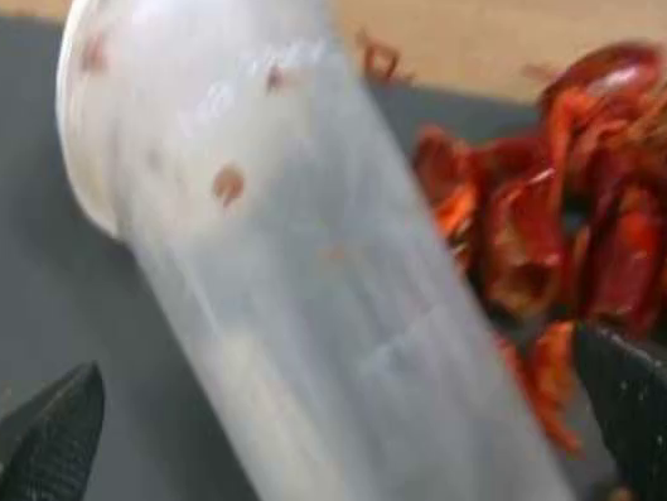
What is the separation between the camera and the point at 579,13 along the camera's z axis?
0.38 m

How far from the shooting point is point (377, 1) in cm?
34.4

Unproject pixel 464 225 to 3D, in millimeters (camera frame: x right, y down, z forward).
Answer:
(47, -6, 228)

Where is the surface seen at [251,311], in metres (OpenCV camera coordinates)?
(-0.018, 0.010, 0.133)

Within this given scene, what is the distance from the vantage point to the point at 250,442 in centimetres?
13.3

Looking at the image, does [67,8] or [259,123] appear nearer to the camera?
[259,123]

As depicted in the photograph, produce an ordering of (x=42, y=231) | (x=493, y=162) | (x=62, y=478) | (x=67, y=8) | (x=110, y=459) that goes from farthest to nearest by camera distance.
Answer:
(x=67, y=8) → (x=493, y=162) → (x=42, y=231) → (x=110, y=459) → (x=62, y=478)

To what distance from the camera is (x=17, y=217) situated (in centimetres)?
21.2

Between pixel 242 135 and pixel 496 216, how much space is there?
0.12 m

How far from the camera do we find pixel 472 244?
226 millimetres

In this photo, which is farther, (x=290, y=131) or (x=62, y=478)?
(x=290, y=131)

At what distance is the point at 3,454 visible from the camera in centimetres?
8.5

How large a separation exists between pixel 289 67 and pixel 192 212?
0.114ft

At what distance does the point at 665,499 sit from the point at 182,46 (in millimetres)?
122

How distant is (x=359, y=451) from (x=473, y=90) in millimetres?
219

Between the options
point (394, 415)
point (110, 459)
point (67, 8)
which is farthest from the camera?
point (67, 8)

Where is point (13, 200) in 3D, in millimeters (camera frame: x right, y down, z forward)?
(-117, -14, 216)

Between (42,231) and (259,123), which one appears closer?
(259,123)

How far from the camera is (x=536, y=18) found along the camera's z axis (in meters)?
0.37

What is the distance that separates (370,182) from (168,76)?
52mm

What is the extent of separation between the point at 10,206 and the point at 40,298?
38 millimetres

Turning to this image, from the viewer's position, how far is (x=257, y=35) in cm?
14.9

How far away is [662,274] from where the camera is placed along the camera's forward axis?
0.708 ft
